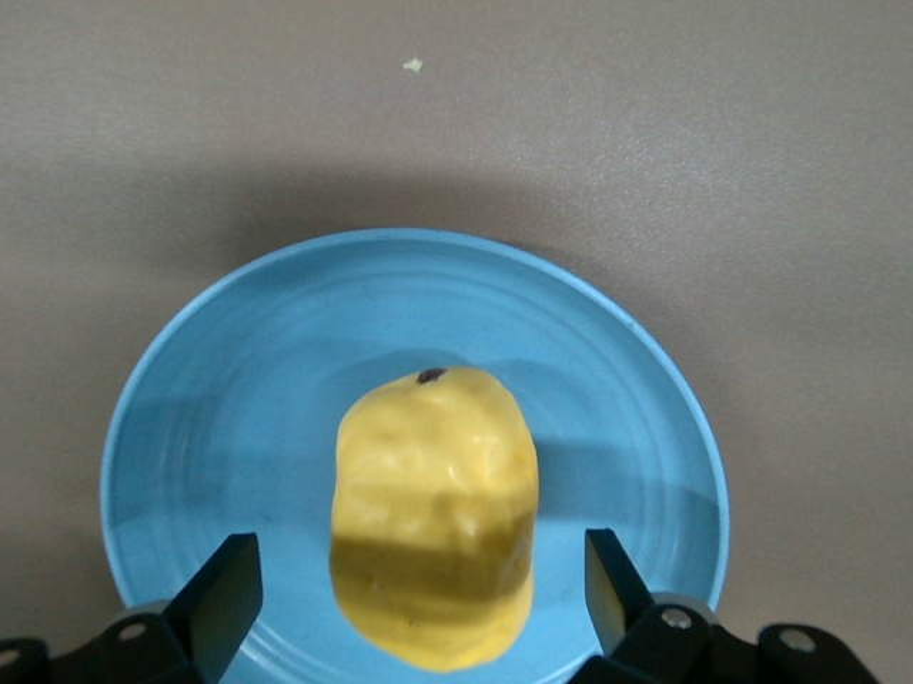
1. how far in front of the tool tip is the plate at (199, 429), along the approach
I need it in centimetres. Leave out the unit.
2.0
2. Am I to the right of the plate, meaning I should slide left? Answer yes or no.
yes
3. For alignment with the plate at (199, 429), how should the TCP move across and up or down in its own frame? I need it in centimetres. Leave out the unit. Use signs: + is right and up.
[-7.4, 3.0]
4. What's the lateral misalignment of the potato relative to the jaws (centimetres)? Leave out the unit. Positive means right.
0.5
